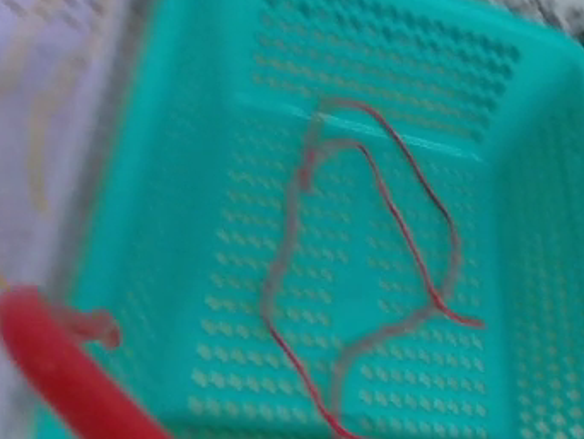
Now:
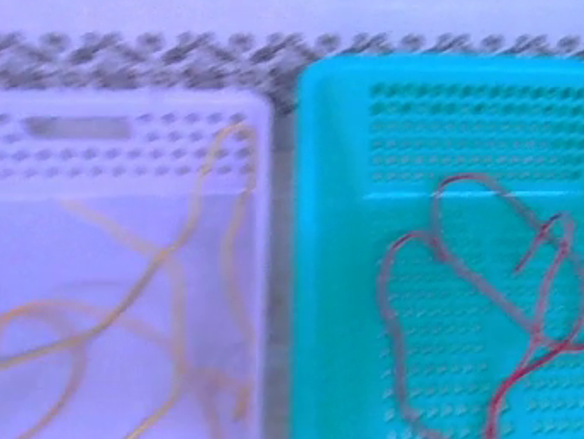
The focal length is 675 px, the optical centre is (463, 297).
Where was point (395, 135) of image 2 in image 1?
[285, 37]
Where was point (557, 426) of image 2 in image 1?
[390, 401]
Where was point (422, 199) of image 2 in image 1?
[302, 118]
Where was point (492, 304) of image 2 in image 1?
[352, 254]
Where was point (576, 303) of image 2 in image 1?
[442, 272]
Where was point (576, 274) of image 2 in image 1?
[450, 241]
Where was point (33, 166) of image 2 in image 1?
out of view
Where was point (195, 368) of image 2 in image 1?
out of view
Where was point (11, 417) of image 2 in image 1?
out of view
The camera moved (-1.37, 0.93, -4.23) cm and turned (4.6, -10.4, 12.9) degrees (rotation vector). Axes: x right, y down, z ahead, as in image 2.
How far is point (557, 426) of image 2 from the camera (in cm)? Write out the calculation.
Match in image 1: (390, 401)
Lens distortion: small
Without the rotation = (390, 401) rotated by (-4.6, 10.4, -12.9) degrees = (543, 457)
Shift in y = 457 - 426 = 31 px
Pixels from centre = 457 - 297 = 160 px
Depth = (focal length * move down - pixels from centre * move ahead) / shift = (675 * 0.93 - 160 * (-4.23)) / 31 = (627.75 - (-676.8)) / 31 = 1304.55 / 31 = 42.1 cm
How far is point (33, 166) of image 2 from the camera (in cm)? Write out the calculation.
Match in image 1: out of view, so can't triangulate
Estimated depth: about 46.4 cm
